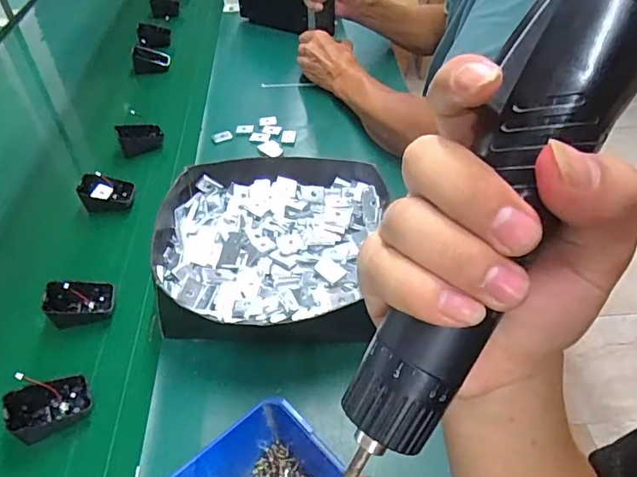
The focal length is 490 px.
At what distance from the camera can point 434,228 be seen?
0.160 meters

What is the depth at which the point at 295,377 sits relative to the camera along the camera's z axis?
1.630 ft

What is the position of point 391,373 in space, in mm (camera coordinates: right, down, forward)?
(25, 46, 170)

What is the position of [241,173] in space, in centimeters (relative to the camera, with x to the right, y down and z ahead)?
(-9.3, -7.9, 59.1)

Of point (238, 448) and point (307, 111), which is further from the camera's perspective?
point (307, 111)

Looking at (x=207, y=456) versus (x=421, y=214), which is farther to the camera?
(x=207, y=456)

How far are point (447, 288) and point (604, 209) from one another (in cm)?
4.9

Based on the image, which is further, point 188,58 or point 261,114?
point 188,58

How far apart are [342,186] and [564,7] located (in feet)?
1.410

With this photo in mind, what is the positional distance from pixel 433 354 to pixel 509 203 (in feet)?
0.180

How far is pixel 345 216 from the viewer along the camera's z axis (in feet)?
1.789

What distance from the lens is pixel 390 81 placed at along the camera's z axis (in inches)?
41.62

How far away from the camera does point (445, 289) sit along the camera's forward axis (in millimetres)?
159

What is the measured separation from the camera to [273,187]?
587mm

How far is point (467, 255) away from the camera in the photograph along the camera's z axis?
0.153 meters

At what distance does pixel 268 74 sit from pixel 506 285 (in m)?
0.828

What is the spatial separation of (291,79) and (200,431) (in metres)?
0.647

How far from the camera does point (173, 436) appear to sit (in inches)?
17.09

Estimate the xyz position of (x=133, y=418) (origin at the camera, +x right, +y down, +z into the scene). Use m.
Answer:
(-0.187, 0.183, 0.493)

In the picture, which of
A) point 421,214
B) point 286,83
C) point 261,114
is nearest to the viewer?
point 421,214

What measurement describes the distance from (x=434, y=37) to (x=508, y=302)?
35.67 inches

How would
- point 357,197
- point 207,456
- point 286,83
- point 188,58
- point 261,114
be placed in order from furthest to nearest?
point 188,58
point 286,83
point 261,114
point 357,197
point 207,456

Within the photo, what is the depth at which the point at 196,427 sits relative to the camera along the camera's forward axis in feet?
1.464
